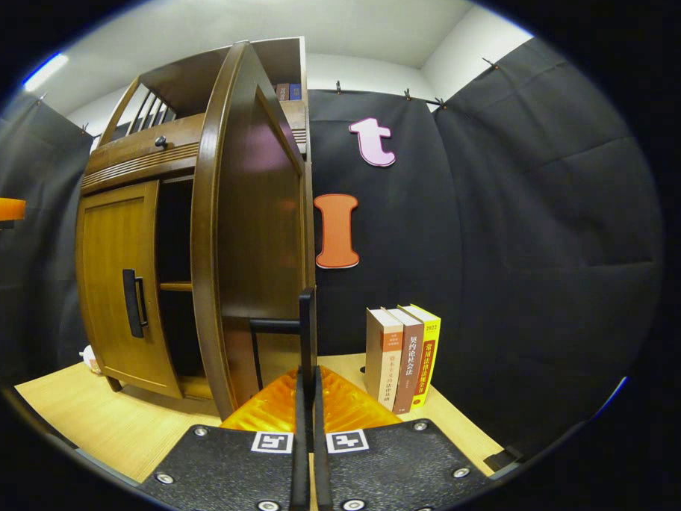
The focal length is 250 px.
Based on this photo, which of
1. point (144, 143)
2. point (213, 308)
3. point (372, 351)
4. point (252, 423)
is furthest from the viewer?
point (372, 351)

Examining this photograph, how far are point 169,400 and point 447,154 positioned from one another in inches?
61.77

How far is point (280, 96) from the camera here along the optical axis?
57.6 cm

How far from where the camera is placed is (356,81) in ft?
4.120

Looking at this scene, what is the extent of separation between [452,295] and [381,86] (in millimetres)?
1605

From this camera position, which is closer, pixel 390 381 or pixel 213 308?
pixel 213 308

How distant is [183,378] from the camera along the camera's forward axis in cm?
40.7

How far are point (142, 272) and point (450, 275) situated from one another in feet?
3.497

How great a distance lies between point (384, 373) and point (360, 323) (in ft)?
1.536

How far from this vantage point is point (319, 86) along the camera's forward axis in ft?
3.568

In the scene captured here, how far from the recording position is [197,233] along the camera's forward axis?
10.9cm

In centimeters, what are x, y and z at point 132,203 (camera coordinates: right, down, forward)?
(-41.2, -12.2, 32.9)

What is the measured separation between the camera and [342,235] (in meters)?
0.909

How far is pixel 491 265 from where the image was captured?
81.9cm

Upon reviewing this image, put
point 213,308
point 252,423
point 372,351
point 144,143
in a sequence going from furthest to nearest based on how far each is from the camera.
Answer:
point 372,351, point 144,143, point 213,308, point 252,423

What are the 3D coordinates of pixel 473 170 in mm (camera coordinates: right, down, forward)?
(621, -429, 903)

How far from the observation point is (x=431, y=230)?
3.158 feet

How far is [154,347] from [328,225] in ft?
2.417

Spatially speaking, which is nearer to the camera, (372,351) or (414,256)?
(372,351)

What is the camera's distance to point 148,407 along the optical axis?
1.120 ft

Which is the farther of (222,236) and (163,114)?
(163,114)

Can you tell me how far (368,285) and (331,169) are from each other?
54.9cm

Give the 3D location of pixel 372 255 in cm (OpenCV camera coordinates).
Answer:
(12.9, 0.2, 92.8)
